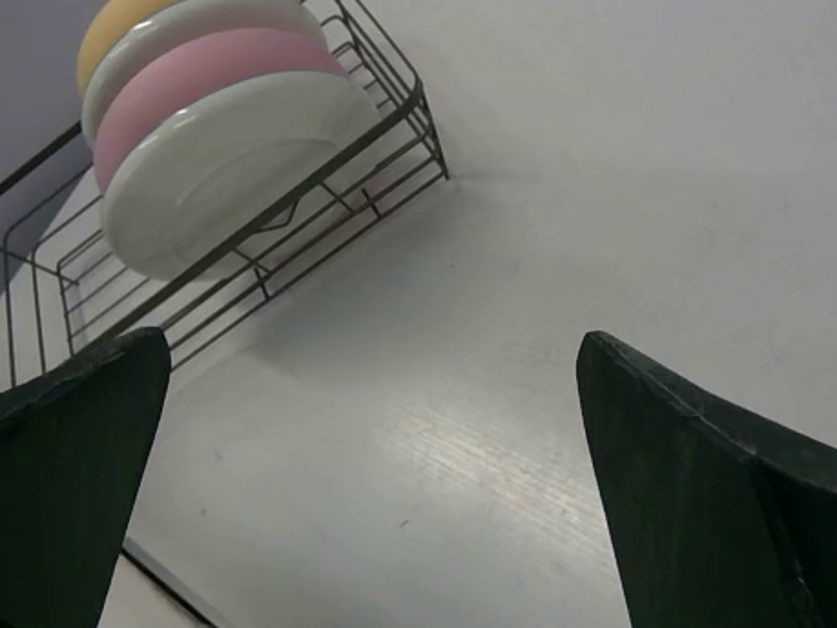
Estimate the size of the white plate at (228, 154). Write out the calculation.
Real span ≈ 17.7 cm
Edges: (109, 246), (332, 75)
Span in pixels = √((332 - 109)² + (246 - 75)²) = 281 px
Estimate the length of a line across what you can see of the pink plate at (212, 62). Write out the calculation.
Real span ≈ 15.2 cm
Edges: (97, 140), (307, 38)
Span in pixels = √((307 - 97)² + (140 - 38)²) = 233 px
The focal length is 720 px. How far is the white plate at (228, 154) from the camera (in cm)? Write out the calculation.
Depth = focal length · real span / span in pixels = 720 · 17.7 / 281 = 45.4 cm
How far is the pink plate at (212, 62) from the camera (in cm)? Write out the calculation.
Depth = focal length · real span / span in pixels = 720 · 15.2 / 233 = 47.0 cm
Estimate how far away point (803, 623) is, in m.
0.067
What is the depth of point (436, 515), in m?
0.434
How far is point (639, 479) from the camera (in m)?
0.112
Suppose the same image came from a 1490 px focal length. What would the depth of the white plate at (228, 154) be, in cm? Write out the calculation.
Depth = focal length · real span / span in pixels = 1490 · 17.7 / 281 = 93.9 cm
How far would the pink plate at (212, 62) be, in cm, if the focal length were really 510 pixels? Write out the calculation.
Depth = focal length · real span / span in pixels = 510 · 15.2 / 233 = 33.3 cm
